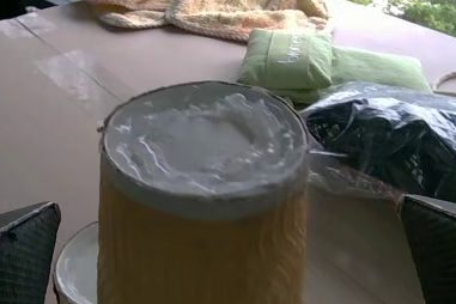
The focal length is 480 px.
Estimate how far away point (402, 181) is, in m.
0.28
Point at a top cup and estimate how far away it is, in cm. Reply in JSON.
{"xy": [204, 248], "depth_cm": 9.4}
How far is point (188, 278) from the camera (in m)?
0.10
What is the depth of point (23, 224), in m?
0.09
